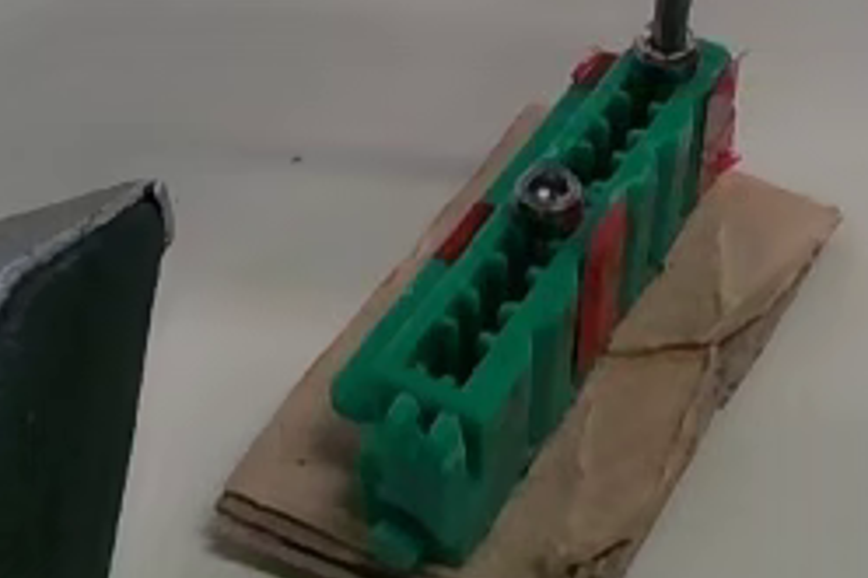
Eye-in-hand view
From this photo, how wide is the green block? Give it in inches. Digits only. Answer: 0.5
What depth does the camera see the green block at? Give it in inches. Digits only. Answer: 3.7
